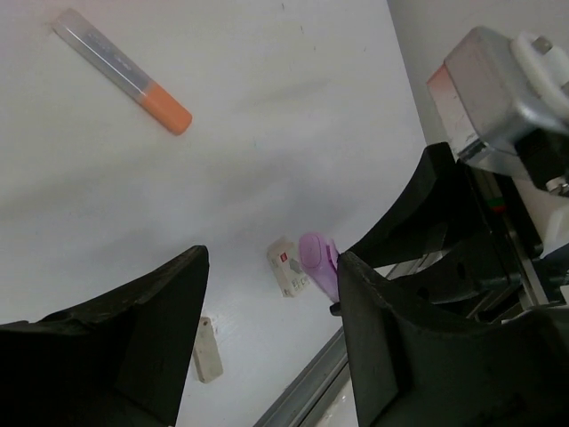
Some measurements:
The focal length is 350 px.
- Is the gap between the camera and the point at (66, 201) smaller than 0.1 m?
- nope
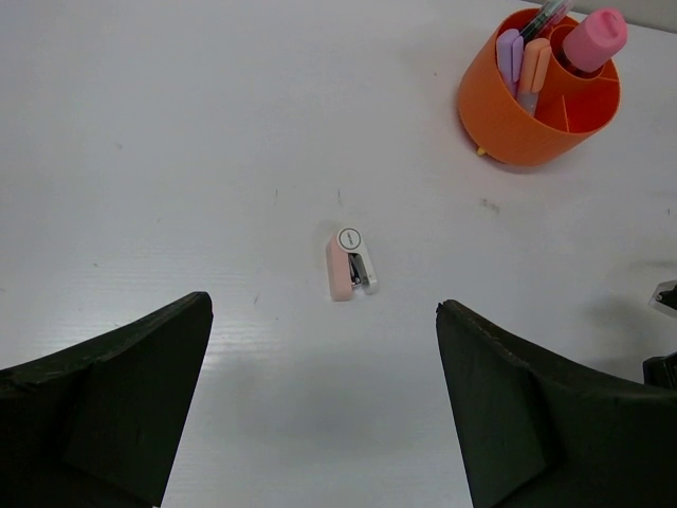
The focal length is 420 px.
- Is the gap between the camera and the point at (349, 274) smaller than 0.6 m?
- yep
